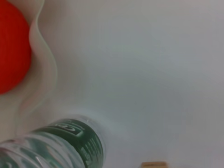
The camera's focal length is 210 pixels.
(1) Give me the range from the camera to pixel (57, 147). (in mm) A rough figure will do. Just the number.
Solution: 119
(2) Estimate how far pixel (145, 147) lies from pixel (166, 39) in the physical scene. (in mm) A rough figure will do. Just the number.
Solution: 102
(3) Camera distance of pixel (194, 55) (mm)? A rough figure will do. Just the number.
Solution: 194
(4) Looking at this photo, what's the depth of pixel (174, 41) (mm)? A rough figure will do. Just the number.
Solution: 197
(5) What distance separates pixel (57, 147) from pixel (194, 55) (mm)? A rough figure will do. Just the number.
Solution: 143
